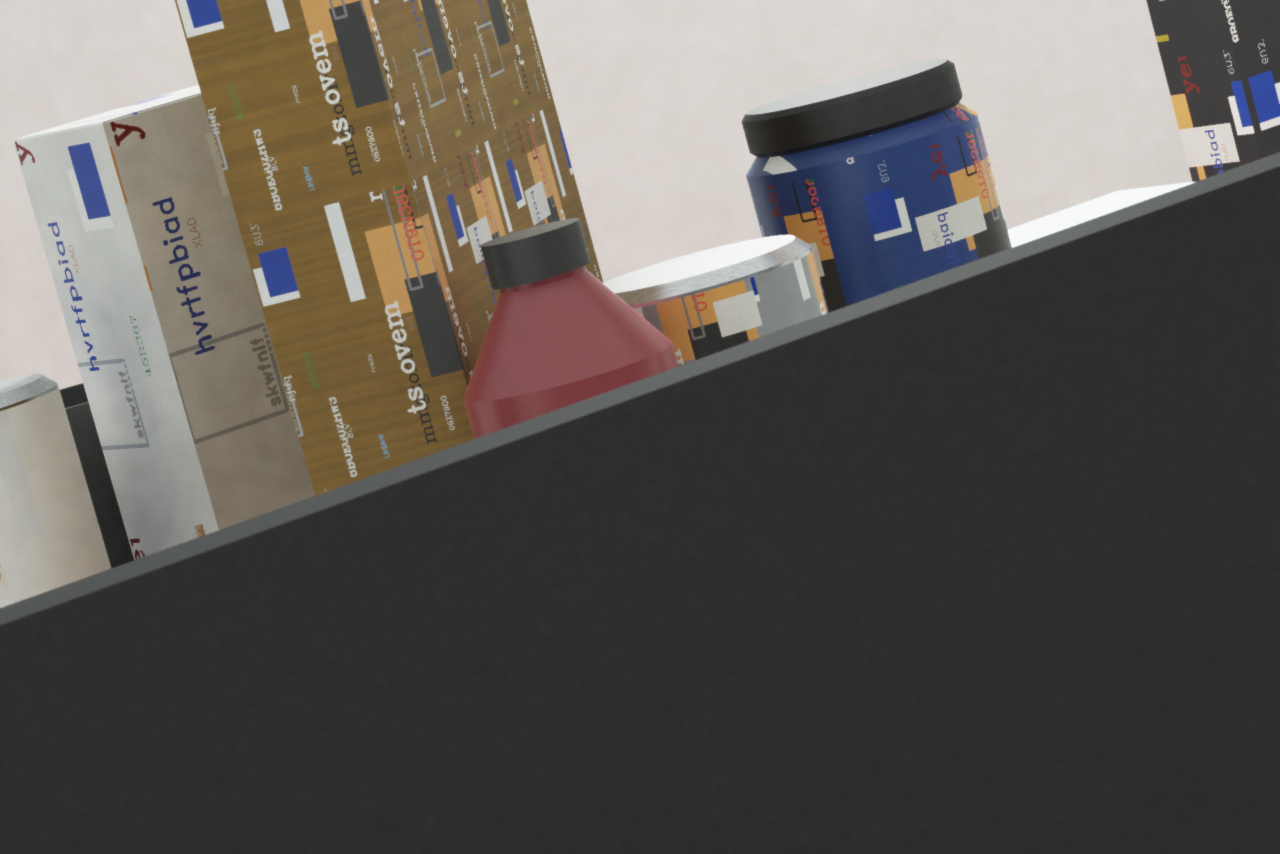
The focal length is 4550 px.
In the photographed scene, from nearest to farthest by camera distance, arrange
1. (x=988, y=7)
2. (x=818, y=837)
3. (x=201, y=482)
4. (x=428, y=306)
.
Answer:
1. (x=818, y=837)
2. (x=428, y=306)
3. (x=201, y=482)
4. (x=988, y=7)

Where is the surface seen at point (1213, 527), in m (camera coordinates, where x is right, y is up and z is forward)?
(0.121, -0.021, 0.957)

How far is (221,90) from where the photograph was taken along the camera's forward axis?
1.35 meters

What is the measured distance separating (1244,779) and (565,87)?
4.01 meters

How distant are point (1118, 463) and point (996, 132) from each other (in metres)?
3.81

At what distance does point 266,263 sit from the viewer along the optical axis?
135.3 centimetres

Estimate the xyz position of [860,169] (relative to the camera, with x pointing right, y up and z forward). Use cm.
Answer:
(7.2, 8.4, 149.3)

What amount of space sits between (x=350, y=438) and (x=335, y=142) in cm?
8.9

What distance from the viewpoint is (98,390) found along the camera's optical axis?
151.9 cm

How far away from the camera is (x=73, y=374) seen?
530.4 cm

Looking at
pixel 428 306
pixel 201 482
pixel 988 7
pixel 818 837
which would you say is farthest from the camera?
pixel 988 7

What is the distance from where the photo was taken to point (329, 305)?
1352 millimetres

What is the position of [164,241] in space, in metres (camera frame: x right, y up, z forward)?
(-0.154, 0.060, 1.470)

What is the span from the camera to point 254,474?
148.5 centimetres

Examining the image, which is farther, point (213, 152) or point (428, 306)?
point (213, 152)

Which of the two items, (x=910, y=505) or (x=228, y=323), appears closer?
(x=910, y=505)

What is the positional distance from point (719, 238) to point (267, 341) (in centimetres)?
342.2

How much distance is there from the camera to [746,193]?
4.87m

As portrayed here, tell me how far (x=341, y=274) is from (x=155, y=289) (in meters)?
0.14

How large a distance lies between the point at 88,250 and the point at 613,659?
0.65 m

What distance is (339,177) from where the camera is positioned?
52.92 inches

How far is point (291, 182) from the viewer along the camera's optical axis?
1.35m
